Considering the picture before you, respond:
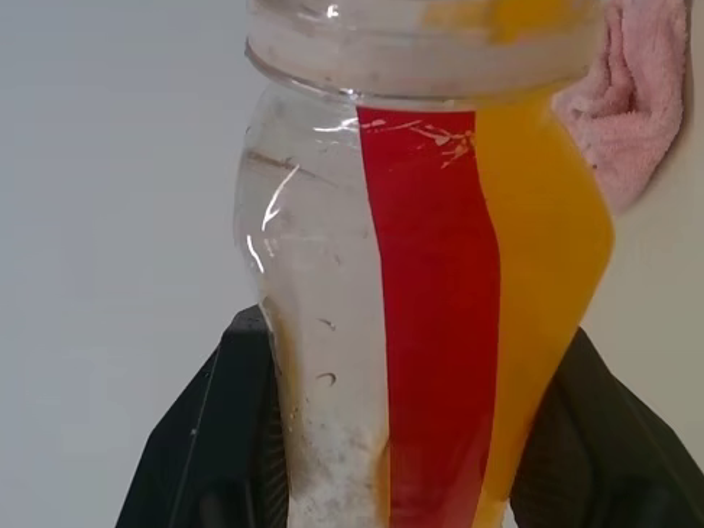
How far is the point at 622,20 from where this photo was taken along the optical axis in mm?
385

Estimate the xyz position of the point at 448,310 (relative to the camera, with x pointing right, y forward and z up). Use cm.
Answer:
(1.1, 6.4, -0.5)

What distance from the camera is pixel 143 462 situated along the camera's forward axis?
0.062 meters

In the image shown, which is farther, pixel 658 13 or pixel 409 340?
pixel 658 13

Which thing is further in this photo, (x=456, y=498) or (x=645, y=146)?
(x=645, y=146)

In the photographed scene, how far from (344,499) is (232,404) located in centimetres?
2.2

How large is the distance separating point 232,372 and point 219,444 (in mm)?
10

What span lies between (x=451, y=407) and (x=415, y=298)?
1.3cm

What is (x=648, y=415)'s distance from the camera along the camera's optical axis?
0.217 feet

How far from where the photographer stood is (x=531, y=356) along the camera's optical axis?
67 millimetres

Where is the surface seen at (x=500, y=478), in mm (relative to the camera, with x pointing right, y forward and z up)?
(19, 74, -28)

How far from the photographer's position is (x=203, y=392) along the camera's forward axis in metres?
0.069

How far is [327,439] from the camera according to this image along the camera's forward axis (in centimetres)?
7.2

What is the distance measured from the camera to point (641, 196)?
0.406 meters

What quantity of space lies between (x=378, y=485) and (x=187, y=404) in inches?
1.02

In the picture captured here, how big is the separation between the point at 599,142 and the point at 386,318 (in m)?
0.367

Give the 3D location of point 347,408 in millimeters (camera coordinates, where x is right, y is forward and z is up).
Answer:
(-1, 69, -17)

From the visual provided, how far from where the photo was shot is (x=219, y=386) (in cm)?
6.9

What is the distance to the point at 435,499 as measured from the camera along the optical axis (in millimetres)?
73
